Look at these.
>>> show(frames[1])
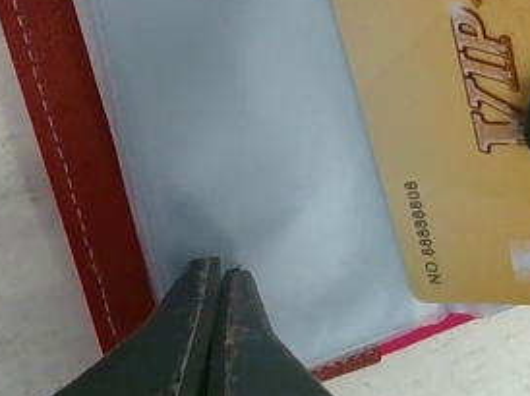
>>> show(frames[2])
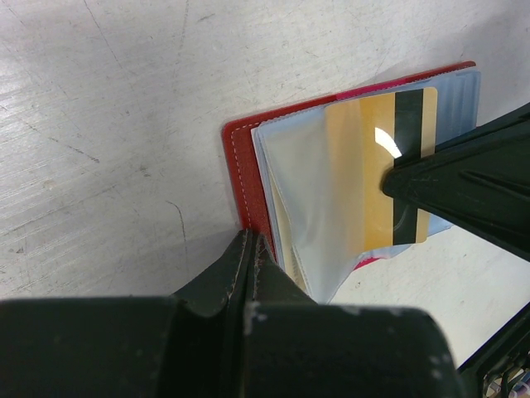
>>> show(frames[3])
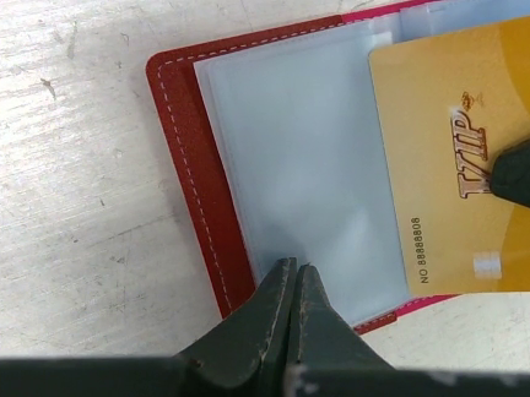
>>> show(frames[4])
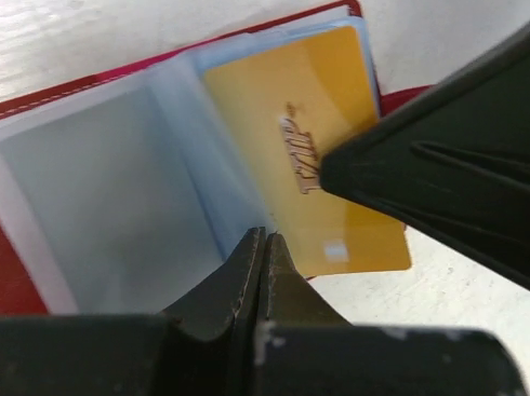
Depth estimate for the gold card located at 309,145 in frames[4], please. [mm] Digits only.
141

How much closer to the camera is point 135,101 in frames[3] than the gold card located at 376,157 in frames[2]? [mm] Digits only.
28

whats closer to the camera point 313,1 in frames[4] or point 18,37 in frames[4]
point 18,37 in frames[4]

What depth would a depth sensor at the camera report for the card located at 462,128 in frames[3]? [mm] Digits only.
141

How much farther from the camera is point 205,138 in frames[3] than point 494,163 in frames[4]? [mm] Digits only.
34

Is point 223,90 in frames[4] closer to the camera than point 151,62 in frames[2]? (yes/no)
no

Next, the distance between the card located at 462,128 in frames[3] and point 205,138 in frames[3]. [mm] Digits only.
76

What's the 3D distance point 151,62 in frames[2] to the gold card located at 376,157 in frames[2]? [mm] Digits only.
112

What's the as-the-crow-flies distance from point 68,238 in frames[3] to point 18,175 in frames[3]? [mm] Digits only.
20

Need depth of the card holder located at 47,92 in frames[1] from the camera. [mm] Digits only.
135

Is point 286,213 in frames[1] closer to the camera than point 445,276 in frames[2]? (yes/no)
yes

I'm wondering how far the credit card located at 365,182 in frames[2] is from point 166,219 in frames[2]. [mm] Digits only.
99

